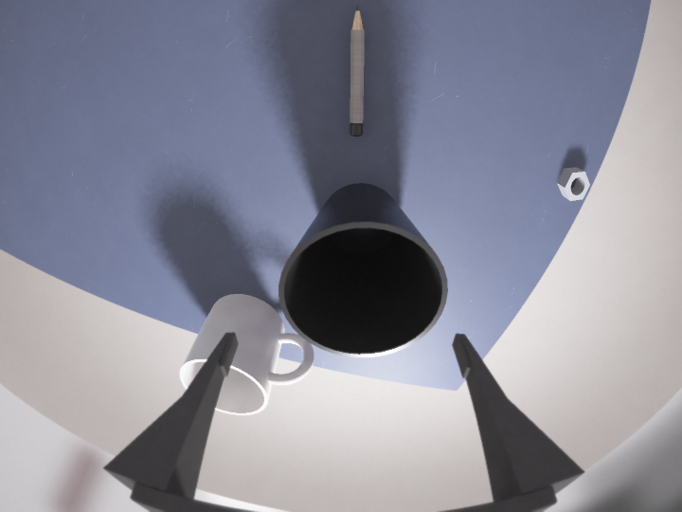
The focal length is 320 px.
Would the cup seen at (362, 277) remain out ahead of the end effector after it moves 20 cm forward? Yes or no?

No

Would the pencil remain out ahead of the end effector after it moves 6 cm forward? Yes or no?

Yes

Would the mug seen at (251, 353) remain out ahead of the end effector after it moves 5 cm forward? Yes or no?

Yes

Would the nut remain out ahead of the end effector after it moves 8 cm forward? Yes or no?

Yes

Would the surface at (316, 169) remain out ahead of the end effector after it moves 20 cm forward? Yes or no?

No

Would the surface at (451, 138) remain out ahead of the end effector after it moves 8.6 cm forward? Yes or no?

Yes

Measured only along the gripper's pointing direction, how far away from the fingertips is the surface at (188, 64)? A rough figure will do.

15 cm

